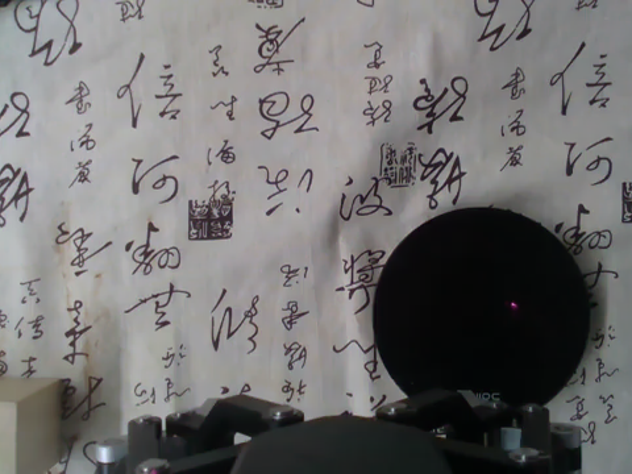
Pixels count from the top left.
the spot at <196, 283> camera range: 41.6 centimetres
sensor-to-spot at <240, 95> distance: 41.2 centimetres
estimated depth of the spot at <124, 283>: 41.8 centimetres
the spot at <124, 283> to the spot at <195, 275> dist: 4.9 centimetres
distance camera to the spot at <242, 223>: 41.3 centimetres
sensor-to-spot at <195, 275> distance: 41.6 centimetres
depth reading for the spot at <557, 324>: 39.4 centimetres
